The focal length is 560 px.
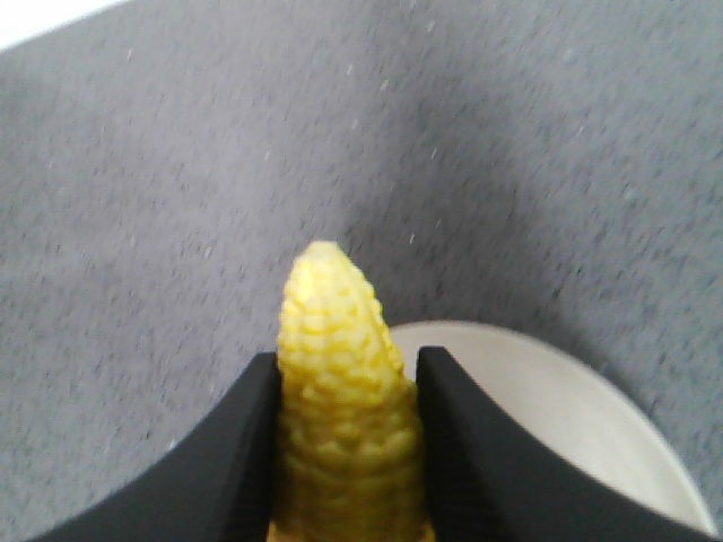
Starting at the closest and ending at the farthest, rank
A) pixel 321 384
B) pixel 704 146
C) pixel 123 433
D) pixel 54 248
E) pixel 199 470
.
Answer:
pixel 199 470 → pixel 321 384 → pixel 704 146 → pixel 123 433 → pixel 54 248

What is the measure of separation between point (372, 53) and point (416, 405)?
10.80 inches

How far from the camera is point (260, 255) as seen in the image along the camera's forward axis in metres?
0.314

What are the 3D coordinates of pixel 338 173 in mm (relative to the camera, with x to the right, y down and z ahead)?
(-6, -41, 315)

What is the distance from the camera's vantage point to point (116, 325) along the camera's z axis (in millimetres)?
328

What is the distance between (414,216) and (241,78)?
0.498 ft

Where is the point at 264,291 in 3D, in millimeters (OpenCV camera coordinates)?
(-47, 25, 306)

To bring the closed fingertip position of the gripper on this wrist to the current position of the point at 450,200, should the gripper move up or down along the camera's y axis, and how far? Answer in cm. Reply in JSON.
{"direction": "up", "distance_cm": 5.4}

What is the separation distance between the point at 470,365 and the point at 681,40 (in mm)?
193

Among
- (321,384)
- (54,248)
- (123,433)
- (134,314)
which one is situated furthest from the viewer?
(54,248)

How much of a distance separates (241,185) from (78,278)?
0.388 feet

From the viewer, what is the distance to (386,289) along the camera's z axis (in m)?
0.285

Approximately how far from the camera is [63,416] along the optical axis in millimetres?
320

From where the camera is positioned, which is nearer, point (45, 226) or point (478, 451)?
point (478, 451)

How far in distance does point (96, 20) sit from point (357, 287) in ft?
1.322

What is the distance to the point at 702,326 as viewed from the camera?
0.239 metres

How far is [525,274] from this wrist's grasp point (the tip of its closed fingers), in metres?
0.170

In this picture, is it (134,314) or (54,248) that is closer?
(134,314)

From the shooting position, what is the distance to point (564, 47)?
29.7 cm

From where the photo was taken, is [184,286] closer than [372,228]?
No

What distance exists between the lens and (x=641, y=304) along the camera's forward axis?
0.816ft

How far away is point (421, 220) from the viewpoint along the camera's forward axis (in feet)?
0.956

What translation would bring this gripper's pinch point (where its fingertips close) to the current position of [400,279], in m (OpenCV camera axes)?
(0.026, -0.013, 0.164)

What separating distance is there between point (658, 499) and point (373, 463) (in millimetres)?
174

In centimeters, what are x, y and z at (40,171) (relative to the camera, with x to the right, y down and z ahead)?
(-21.2, -5.1, 38.5)

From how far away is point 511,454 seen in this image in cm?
7.6

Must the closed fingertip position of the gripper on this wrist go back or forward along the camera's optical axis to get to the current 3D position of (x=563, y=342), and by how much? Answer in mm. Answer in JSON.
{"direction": "forward", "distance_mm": 133}
